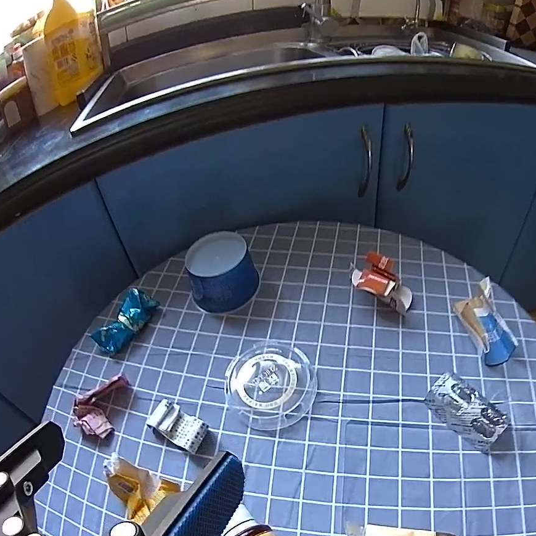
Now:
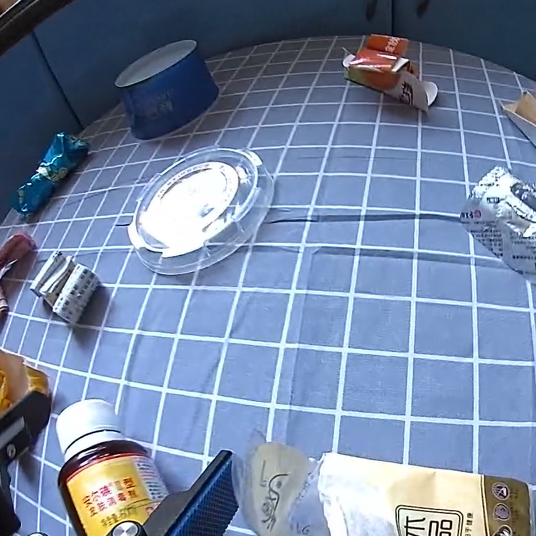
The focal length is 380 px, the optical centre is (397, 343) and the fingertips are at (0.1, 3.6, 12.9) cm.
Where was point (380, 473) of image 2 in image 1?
[391, 532]
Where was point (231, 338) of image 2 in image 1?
[306, 470]
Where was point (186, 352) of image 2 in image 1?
[280, 476]
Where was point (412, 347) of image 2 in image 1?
[400, 474]
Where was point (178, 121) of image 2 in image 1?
[235, 304]
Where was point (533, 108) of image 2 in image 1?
[471, 316]
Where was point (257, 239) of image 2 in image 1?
[312, 412]
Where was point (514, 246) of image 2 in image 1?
[452, 419]
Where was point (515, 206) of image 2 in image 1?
[453, 398]
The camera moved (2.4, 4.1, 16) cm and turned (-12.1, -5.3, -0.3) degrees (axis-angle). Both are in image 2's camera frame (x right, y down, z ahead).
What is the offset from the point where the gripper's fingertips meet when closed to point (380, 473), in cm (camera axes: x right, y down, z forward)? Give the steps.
Same point in image 1: (391, 532)
Lens distortion: significant, but it mostly cancels in the depth
Without the rotation = (391, 532) rotated by (12.1, 5.3, 0.3) degrees = (425, 441)
Parallax in x = 425 - 380 = 45 px
Pixels from centre = 425 - 397 = 28 px
Depth = (focal length * move right - pixels from centre * move ahead) / parallax = (380 * 2.4 - 28 * 16) / 45 = (912 - 448) / 45 = 464 / 45 = 10.3 cm
Right of the camera: about -0.5 cm
Down from the camera: about 3.7 cm
From the fingertips = (right, down, depth) - fingertips = (-0.5, 3.7, 10.3) - (0.1, 3.6, 12.9) = (-0.6, 0.1, -2.6) cm
Would closing now pinch that exact spot? maybe
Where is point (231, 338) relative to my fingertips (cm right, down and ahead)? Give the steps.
Same point in image 1: (306, 470)
Lens distortion: significant, but it mostly cancels in the depth
Without the rotation = (306, 470) rotated by (12.1, 5.3, 0.3) degrees = (345, 384)
Parallax in x = 345 - 231 = 114 px
Pixels from centre = 345 - 397 = -52 px
Depth = (focal length * move right - pixels from centre * move ahead) / parallax = (380 * 2.4 - (-52) * 16) / 114 = (912 - (-832)) / 114 = 1744 / 114 = 15.3 cm
Right of the camera: about -7.2 cm
Down from the camera: about -0.2 cm
From the fingertips = (right, down, depth) - fingertips = (-7.2, -0.2, 15.3) - (0.1, 3.6, 12.9) = (-7.3, -3.8, 2.4) cm
Would closing now pinch that exact spot? no
